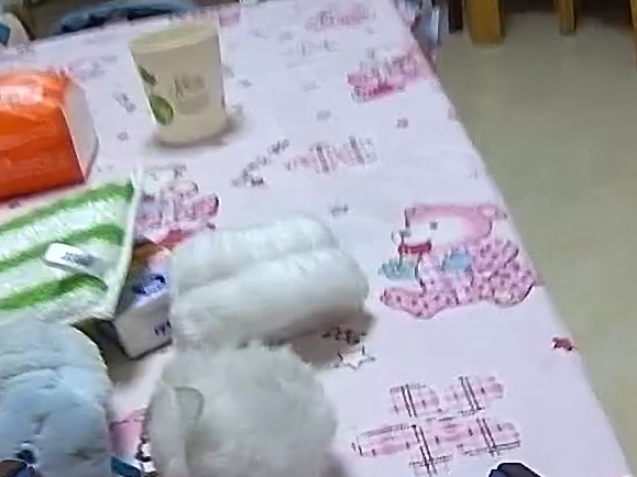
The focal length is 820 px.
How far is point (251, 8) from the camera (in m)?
0.847
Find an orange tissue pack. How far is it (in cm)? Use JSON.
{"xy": [13, 134], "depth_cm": 45.9}
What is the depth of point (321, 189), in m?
0.394
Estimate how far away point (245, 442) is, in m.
0.199
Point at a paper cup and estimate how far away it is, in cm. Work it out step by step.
Location: (178, 59)
Edges: (146, 95), (222, 72)
Size in pixels = sqrt((222 - 146)**2 + (95 - 72)**2) = 79 px
Real size ~ 5.1 cm
Distance = focal length * real size / size in pixels = 820 * 5.1 / 79 = 52.9 cm
